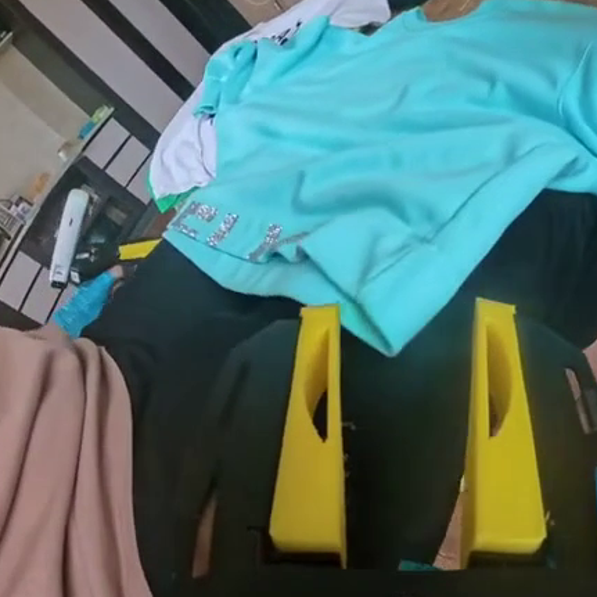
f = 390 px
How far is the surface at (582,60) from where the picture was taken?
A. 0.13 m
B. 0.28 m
B
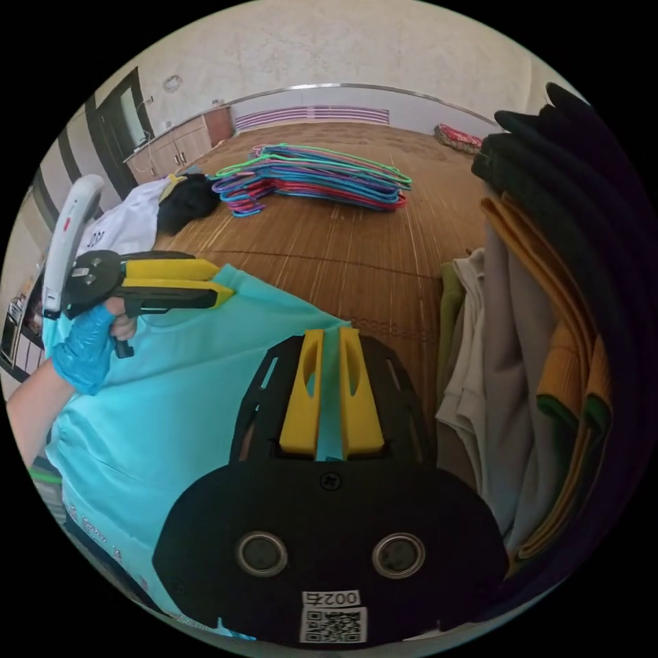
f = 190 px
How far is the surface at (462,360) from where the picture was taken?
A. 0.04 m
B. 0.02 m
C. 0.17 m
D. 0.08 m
C
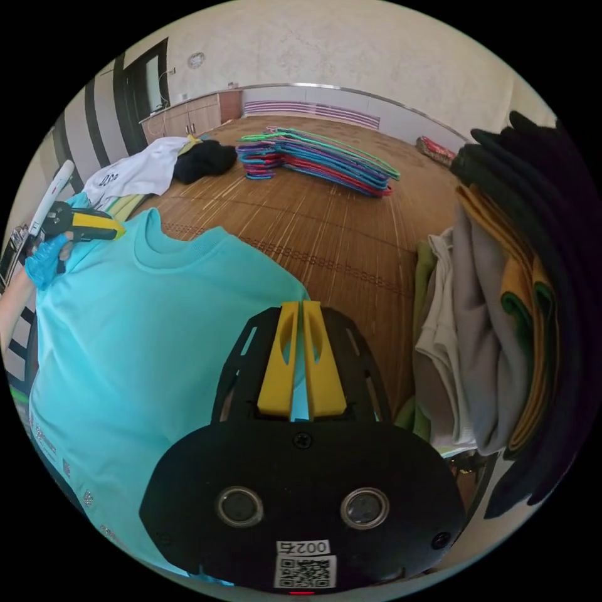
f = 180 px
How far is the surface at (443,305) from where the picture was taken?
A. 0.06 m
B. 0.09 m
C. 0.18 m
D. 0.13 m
C
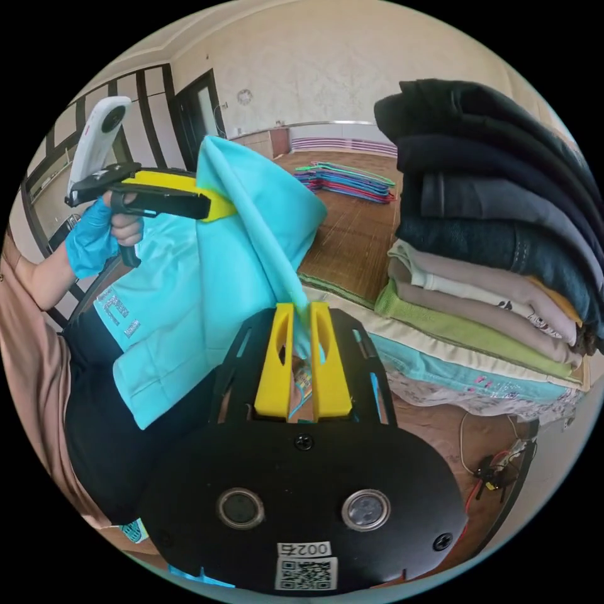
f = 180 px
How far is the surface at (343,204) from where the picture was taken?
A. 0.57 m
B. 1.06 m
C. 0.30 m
A
